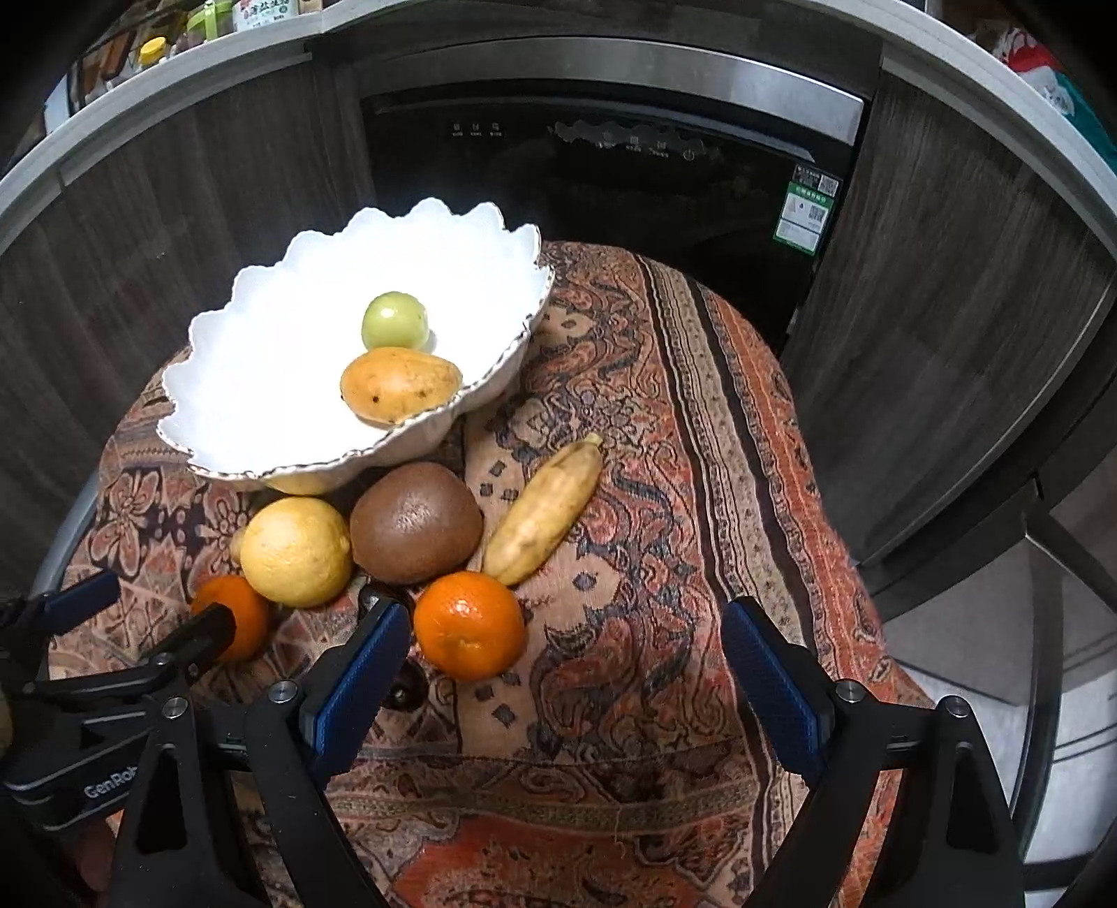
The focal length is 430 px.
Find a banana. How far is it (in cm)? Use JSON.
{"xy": [549, 506], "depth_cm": 20.0}
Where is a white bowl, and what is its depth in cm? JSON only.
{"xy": [262, 414], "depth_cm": 25.1}
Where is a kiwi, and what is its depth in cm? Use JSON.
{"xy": [417, 524], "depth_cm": 17.4}
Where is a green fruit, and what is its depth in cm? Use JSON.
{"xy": [393, 320], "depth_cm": 24.8}
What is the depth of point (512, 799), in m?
0.140
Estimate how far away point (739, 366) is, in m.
0.290
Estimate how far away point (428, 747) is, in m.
0.148
